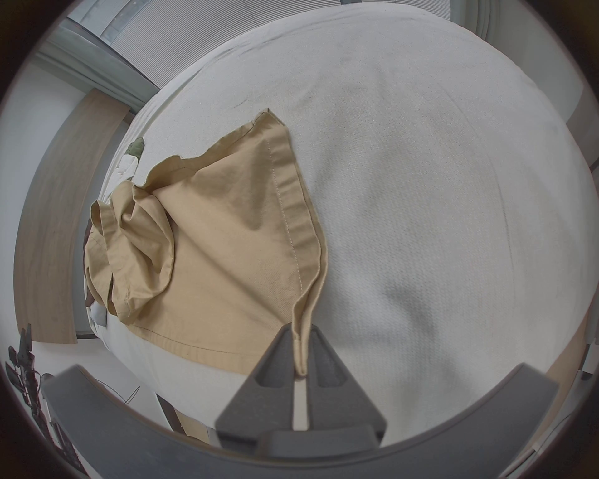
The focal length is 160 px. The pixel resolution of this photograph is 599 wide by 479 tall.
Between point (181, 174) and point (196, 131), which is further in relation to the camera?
point (196, 131)

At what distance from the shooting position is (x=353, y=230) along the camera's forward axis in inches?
4.33

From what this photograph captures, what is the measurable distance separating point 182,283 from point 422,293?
0.697ft

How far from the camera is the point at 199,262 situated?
137 millimetres

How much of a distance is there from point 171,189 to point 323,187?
165 millimetres

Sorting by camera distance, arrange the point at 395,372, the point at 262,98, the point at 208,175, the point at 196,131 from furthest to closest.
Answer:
the point at 196,131, the point at 262,98, the point at 208,175, the point at 395,372

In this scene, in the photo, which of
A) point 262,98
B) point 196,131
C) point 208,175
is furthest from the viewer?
point 196,131

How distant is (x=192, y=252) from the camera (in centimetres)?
14.1

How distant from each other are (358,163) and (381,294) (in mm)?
99

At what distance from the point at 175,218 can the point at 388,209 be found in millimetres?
192

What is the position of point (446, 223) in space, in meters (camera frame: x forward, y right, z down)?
(0.090, 0.105, -0.012)

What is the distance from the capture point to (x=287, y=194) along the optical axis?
12.1 cm

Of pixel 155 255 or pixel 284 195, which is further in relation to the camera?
pixel 155 255

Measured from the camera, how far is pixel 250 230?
4.79 inches

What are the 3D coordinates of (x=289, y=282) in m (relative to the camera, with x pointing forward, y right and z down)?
(0.106, -0.006, 0.029)

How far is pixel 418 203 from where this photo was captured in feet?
0.32

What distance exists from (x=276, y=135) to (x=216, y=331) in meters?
0.18

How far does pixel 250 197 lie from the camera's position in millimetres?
123

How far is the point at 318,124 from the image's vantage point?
0.447ft

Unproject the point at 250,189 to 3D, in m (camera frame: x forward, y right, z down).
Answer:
(0.123, -0.039, -0.040)

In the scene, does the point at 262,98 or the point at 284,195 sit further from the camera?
the point at 262,98

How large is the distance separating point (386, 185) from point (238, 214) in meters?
0.12

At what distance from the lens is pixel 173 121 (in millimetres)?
272
